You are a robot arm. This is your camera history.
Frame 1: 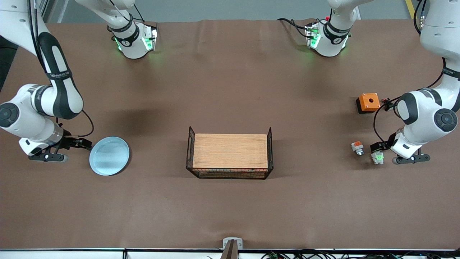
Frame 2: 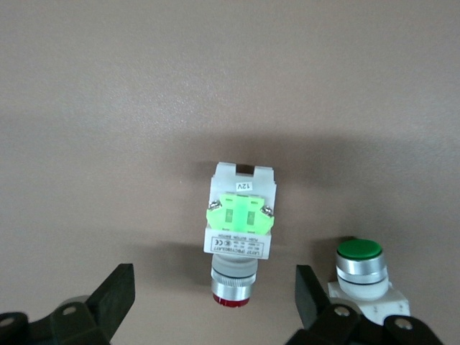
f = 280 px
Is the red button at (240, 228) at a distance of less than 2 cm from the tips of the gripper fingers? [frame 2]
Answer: nope
